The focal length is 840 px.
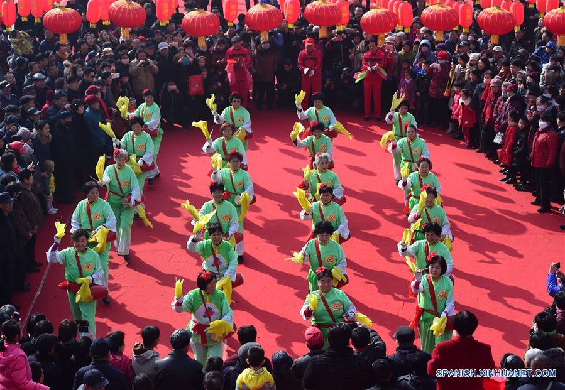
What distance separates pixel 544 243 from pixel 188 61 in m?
7.71

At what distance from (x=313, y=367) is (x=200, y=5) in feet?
52.0

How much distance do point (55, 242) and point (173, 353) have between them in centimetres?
292

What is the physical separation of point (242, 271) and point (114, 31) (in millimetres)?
9178

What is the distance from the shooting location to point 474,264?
37.3 ft

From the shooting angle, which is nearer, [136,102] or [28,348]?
[28,348]

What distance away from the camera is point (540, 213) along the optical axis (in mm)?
12828

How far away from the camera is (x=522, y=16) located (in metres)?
16.7

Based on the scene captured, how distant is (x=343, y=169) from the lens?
1460cm

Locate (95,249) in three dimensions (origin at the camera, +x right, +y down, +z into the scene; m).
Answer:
(-2.20, 0.64, 9.91)

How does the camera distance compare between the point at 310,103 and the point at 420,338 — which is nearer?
the point at 420,338

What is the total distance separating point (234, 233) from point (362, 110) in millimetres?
7718

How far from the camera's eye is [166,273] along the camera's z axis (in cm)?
1130

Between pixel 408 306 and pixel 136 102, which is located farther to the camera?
pixel 136 102

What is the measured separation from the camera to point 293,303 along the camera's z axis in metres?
10.5

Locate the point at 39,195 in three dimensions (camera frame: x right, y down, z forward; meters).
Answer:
(-3.64, 0.00, 12.59)

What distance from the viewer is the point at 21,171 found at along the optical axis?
36.4ft

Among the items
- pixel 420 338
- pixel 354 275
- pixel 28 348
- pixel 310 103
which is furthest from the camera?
pixel 310 103

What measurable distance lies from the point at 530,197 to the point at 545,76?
86.9 inches

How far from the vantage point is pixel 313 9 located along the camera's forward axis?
1558 centimetres

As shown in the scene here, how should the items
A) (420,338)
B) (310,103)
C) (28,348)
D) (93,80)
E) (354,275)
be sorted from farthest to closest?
1. (310,103)
2. (93,80)
3. (354,275)
4. (420,338)
5. (28,348)

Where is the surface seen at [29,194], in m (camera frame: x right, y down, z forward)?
(-3.34, -0.01, 11.09)

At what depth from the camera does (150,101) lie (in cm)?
1363
